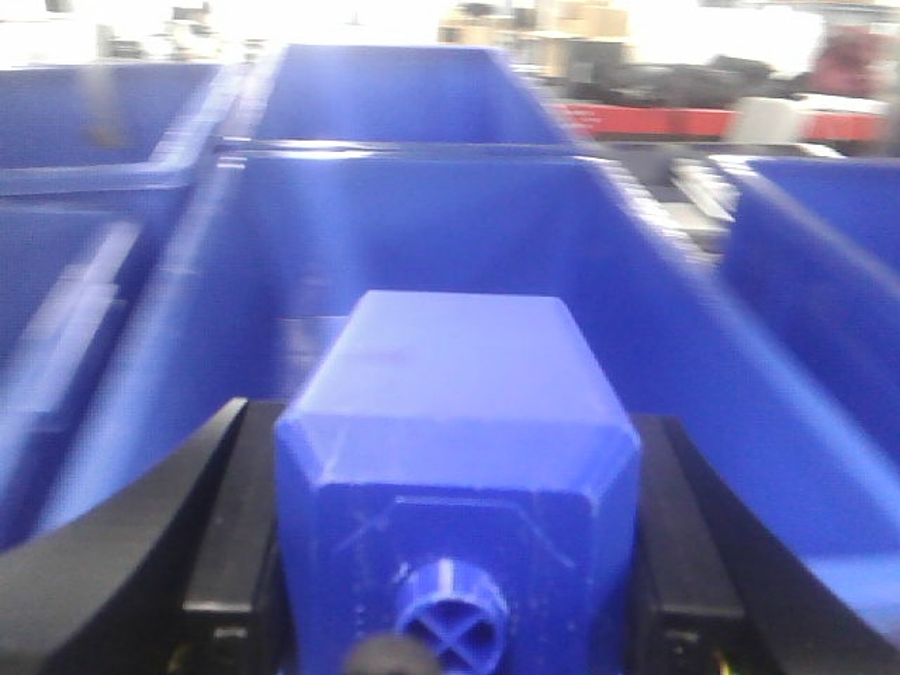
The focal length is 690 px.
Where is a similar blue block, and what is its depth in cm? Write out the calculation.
Location: (457, 474)
Endpoints: (277, 481), (635, 484)
Apparent span = sqrt((635 - 277)^2 + (484 - 481)^2) = 358 px
True span: about 4.1 cm
Distance = focal length * true span / apparent span = 690 * 4.1 / 358 = 7.9 cm
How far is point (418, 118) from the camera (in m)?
1.06
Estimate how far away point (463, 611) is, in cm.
7.5
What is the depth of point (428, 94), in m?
1.04
